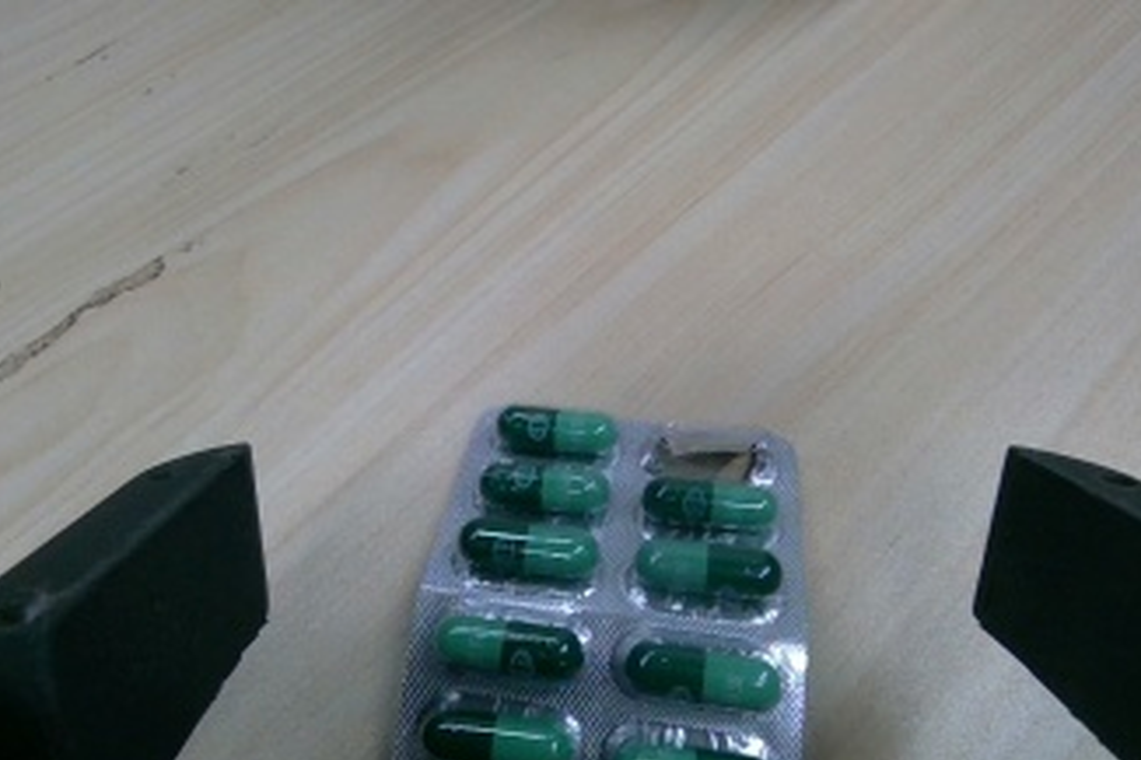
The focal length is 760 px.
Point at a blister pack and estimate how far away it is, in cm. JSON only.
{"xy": [600, 719], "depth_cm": 11.2}
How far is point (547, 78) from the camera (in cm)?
18.9
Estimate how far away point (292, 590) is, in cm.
13.3
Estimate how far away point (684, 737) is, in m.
0.109
